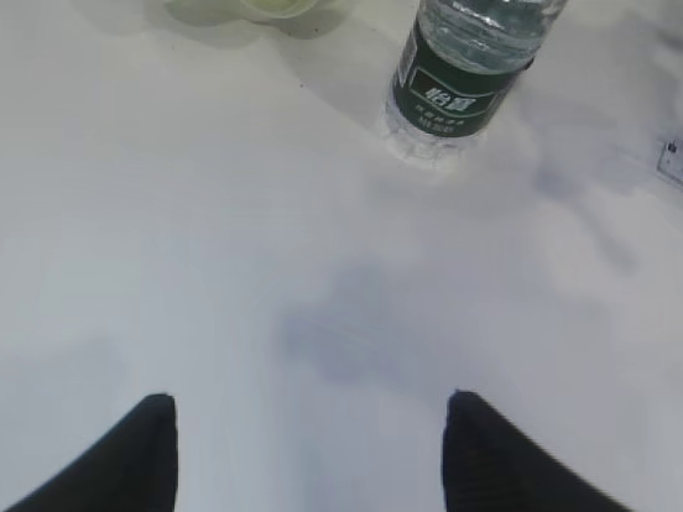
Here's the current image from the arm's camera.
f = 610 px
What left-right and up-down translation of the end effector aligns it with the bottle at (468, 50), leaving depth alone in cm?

7 to the right, 7 up

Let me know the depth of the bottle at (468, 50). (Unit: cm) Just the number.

27

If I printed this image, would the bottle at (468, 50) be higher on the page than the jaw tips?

yes

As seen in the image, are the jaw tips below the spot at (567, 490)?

no

